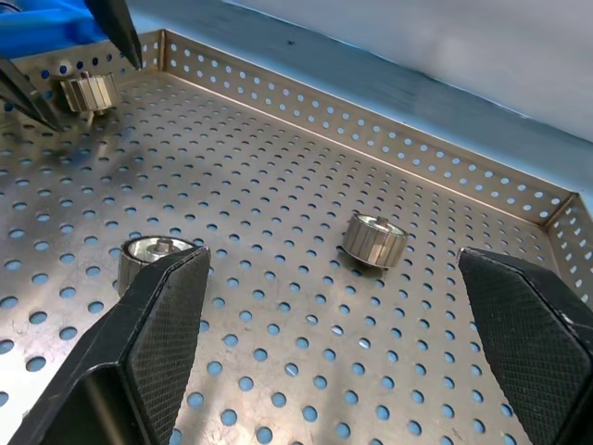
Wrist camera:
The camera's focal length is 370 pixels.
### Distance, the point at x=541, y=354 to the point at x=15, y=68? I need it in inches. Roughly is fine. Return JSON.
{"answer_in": 11}

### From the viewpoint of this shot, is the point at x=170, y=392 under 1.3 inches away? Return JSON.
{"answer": false}

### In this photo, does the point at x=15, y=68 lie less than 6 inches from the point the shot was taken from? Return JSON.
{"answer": false}

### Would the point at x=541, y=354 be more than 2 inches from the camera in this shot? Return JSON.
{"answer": true}

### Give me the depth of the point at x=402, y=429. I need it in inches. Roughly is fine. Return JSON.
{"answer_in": 6}

